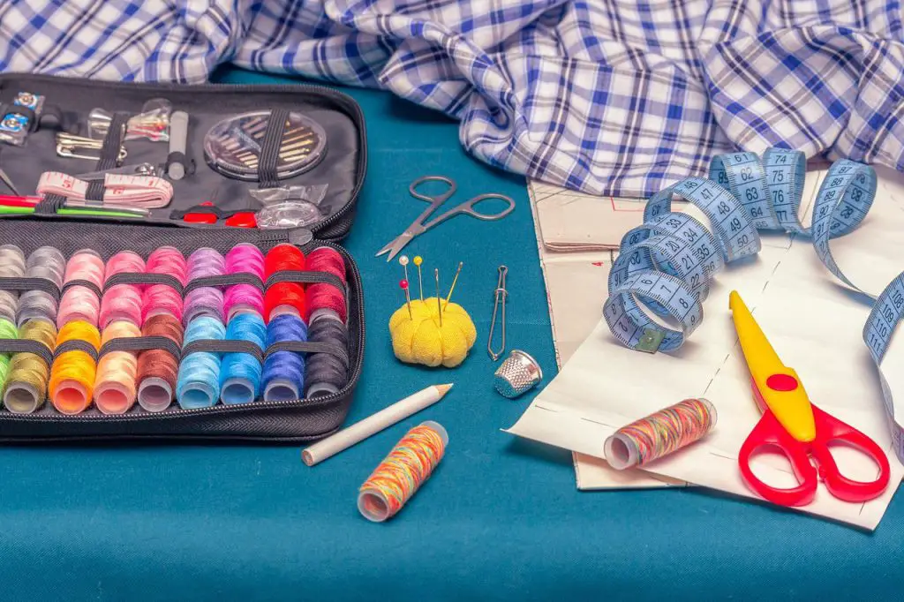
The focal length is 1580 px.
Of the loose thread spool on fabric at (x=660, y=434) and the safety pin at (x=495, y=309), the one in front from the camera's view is the loose thread spool on fabric.
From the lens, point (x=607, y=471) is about 67.4cm away.
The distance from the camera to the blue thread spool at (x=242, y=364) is 68.4cm.
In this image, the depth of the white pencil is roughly 69.1cm.
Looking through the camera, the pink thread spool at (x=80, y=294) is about 71.9cm away.
